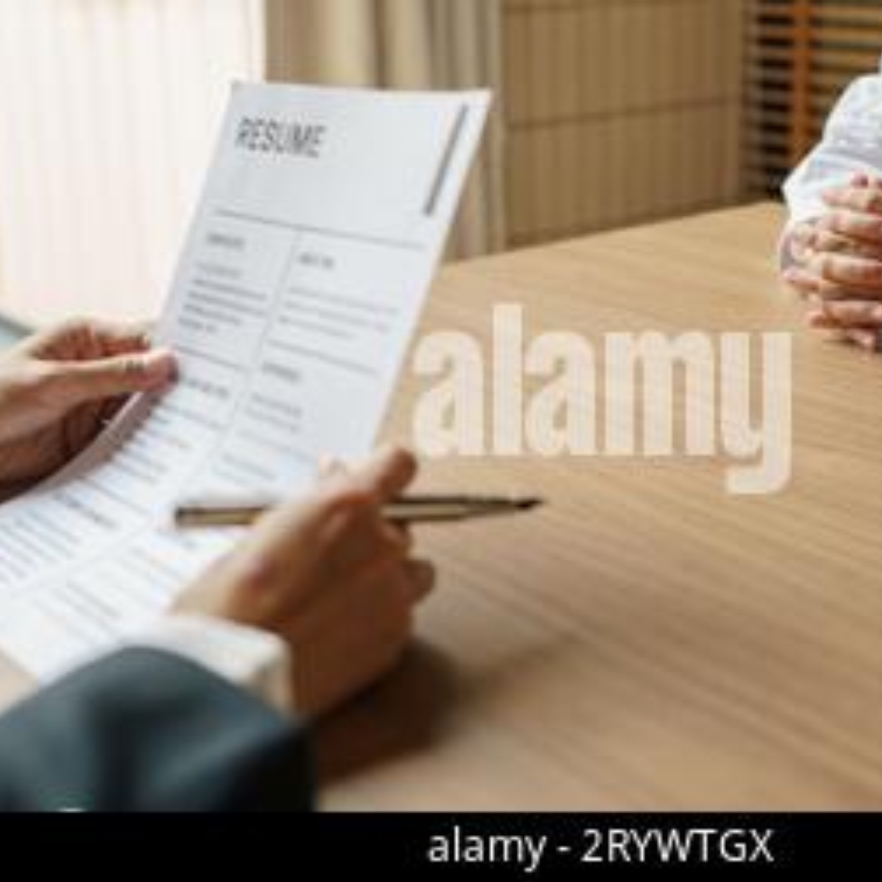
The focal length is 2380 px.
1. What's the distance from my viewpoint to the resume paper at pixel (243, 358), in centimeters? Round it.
96 centimeters
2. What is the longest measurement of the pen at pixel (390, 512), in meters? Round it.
0.14 meters
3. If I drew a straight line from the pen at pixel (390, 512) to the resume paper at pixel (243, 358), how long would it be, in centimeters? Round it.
11 centimeters
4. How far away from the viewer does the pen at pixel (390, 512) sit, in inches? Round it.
35 inches
